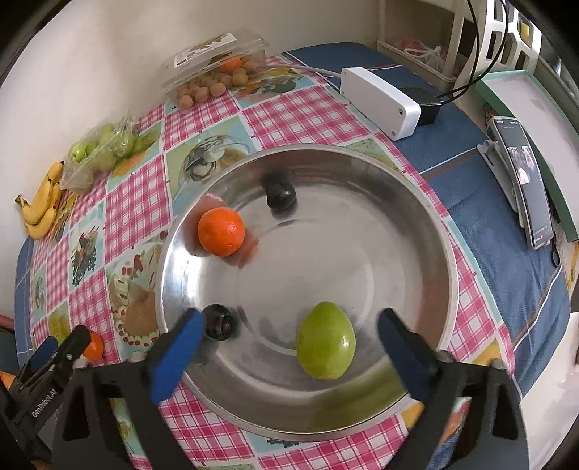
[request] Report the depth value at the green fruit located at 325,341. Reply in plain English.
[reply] The depth is 12.6 centimeters.
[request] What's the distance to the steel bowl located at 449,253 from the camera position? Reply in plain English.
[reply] I'd estimate 13.0 centimeters.
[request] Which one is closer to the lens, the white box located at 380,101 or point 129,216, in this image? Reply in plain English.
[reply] The white box located at 380,101, by the look of it.
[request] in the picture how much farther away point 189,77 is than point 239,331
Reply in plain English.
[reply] I'd say 5.3 centimeters.
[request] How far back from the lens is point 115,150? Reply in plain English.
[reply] I'd estimate 25.0 centimeters.
